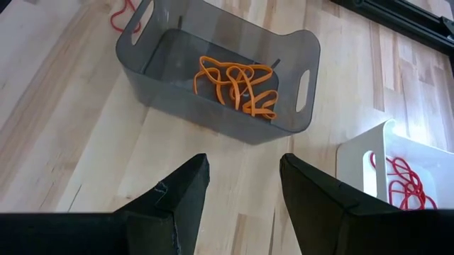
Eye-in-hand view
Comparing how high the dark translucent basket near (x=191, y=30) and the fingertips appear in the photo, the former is higher.
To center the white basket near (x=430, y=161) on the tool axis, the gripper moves 291 millimetres to the right and 113 millimetres down.
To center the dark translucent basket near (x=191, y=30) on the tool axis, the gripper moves 59 millimetres to the left and 67 millimetres up.
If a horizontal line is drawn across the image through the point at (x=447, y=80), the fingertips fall below it.
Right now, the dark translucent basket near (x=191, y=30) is 261 millimetres from the gripper tips.
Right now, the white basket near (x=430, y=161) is 372 millimetres from the gripper tips.
